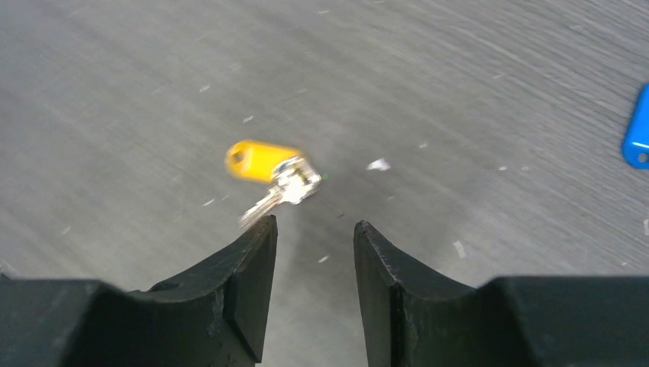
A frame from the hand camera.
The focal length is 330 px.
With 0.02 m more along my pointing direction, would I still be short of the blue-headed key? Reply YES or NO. YES
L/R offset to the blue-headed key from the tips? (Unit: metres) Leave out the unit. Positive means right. 0.169
